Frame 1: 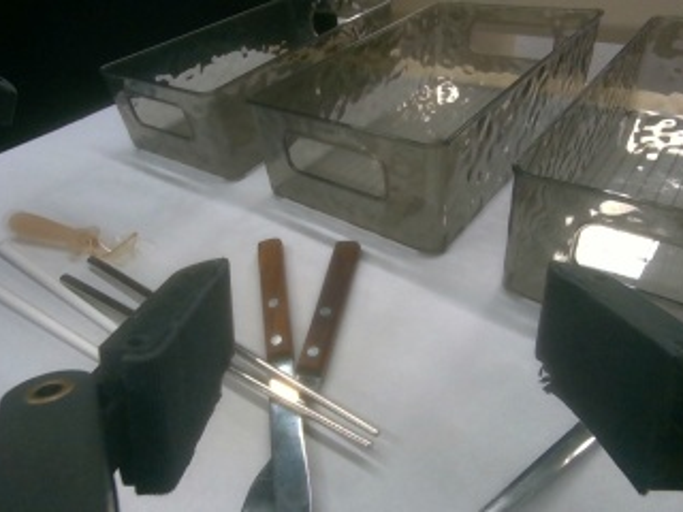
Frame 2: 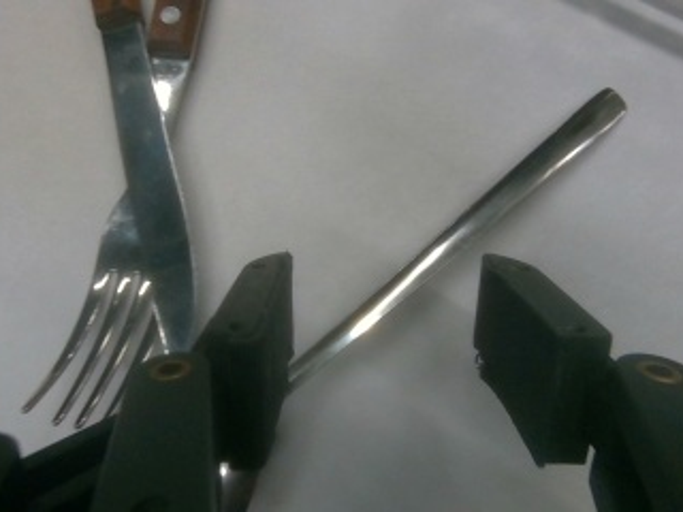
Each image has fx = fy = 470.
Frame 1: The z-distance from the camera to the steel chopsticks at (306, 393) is 0.22 m.
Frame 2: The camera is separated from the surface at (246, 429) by 0.07 m.
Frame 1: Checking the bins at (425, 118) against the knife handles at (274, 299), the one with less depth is the knife handles.
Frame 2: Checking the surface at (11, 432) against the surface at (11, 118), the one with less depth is the surface at (11, 432).
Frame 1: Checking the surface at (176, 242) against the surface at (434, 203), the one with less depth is the surface at (434, 203).
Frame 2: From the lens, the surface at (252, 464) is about 0.07 m away.
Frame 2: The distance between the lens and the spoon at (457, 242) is 0.13 m.
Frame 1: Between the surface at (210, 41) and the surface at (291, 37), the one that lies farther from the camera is the surface at (291, 37).
